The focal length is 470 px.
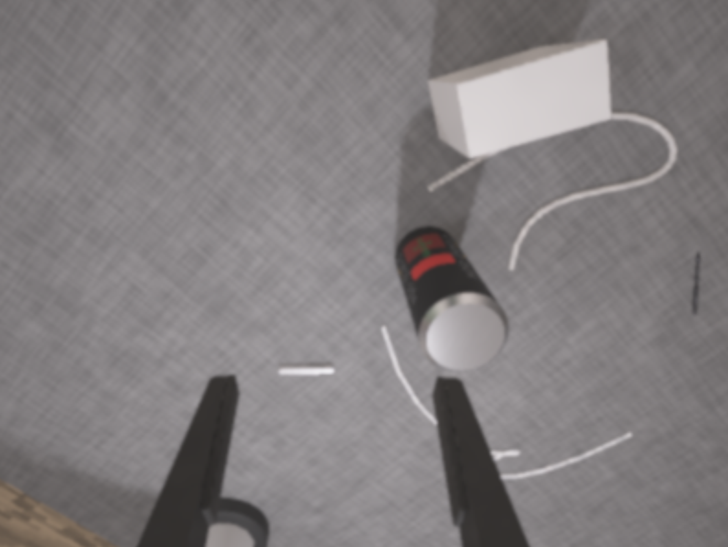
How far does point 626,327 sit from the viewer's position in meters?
0.439

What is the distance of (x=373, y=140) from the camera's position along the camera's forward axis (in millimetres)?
360

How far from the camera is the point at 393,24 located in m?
0.330

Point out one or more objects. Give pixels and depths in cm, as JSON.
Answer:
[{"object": "can", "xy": [448, 301], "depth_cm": 27.0}, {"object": "box", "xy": [523, 98], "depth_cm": 26.8}]

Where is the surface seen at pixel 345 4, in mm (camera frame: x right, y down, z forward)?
(-13, -185, 323)

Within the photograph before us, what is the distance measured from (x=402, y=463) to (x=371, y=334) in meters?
0.157

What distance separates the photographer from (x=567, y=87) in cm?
26.7

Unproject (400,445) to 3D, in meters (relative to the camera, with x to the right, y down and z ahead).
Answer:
(0.036, 0.173, 0.481)

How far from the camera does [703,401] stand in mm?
477

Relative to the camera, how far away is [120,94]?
0.336 metres

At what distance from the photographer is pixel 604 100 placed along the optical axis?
0.271 metres

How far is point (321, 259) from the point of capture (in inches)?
15.62
